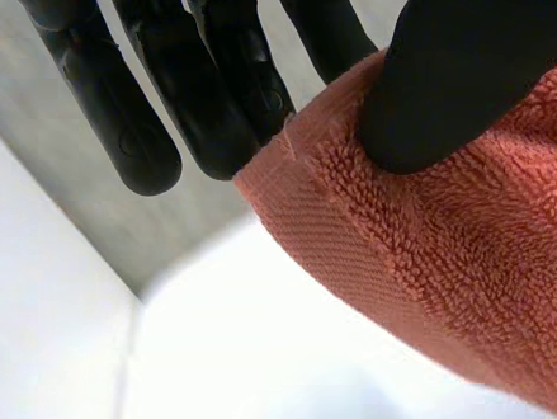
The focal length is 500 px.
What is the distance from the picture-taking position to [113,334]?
59.2 cm

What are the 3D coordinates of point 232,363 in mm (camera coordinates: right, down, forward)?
(-42, 141, 463)

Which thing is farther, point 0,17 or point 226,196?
point 226,196

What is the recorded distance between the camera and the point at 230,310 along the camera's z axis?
54.0 cm

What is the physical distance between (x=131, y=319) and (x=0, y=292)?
21.3cm

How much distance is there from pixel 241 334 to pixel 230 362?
3.3 cm

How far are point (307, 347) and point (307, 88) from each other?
1.283 feet

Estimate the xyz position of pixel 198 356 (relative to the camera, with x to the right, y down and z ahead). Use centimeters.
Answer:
(-8.0, 14.6, 50.5)

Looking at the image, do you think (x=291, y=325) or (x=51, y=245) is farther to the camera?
(x=51, y=245)

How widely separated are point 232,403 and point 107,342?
8.44 inches

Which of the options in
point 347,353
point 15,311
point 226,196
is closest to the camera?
point 347,353

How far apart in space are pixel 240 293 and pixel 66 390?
19.2cm

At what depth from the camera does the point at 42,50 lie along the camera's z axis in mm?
605

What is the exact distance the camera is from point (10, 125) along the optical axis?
0.625m

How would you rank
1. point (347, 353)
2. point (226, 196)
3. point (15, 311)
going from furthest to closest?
point (226, 196)
point (15, 311)
point (347, 353)

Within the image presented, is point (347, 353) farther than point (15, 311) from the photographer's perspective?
No

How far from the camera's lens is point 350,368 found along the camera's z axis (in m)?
0.372

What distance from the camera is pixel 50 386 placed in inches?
17.53

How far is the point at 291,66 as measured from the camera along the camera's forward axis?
673mm

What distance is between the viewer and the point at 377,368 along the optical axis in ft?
1.180

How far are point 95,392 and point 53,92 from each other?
0.367m

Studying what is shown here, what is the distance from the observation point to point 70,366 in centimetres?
48.8

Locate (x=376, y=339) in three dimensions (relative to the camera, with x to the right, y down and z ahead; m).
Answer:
(0.074, 0.099, 0.383)
